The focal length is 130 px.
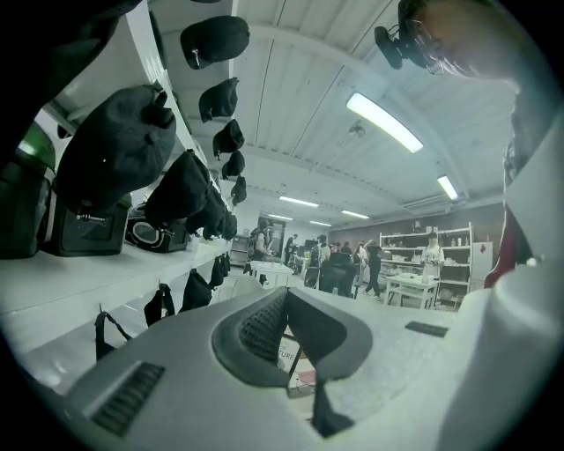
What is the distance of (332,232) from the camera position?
15.822ft

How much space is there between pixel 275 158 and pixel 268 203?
7.425ft

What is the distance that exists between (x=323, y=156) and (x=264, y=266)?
225.4cm

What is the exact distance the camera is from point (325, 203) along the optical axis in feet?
14.170

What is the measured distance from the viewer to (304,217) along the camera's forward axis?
4.523 metres

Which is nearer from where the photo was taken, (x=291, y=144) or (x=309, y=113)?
(x=309, y=113)

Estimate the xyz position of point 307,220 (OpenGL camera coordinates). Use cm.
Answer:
(83.4, 7.2, -459.2)

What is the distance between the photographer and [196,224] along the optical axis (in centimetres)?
50.0

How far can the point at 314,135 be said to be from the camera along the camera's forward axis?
1.848 m

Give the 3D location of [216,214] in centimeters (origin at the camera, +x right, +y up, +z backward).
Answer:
(-29.6, 3.6, -54.5)

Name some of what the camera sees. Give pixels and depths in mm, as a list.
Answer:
- ceiling strip light [383,124]: 1029 mm

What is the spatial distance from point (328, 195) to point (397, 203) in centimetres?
212.8

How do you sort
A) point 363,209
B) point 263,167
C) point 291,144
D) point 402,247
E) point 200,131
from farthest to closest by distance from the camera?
point 363,209 → point 402,247 → point 263,167 → point 291,144 → point 200,131

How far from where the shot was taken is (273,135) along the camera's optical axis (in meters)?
1.970

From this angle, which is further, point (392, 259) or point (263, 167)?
point (392, 259)

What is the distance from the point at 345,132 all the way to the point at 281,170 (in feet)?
5.394

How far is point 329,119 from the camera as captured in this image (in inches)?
59.23

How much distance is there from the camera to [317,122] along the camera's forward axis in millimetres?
1603
